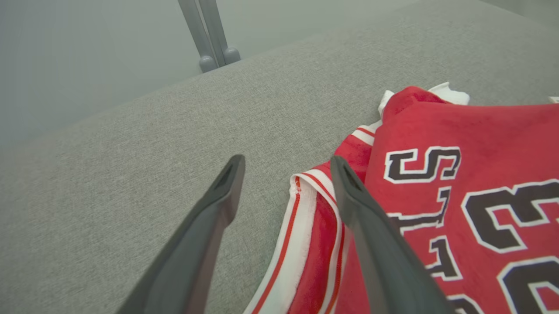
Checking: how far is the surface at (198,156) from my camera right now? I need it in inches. 7.9 in.
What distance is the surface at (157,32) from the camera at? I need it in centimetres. 46.0 cm.
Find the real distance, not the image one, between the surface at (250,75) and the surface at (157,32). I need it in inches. 13.1 in.
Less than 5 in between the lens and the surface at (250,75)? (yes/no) No.
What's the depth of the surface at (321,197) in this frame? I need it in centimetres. 16.0 cm.
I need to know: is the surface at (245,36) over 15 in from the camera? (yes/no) Yes.
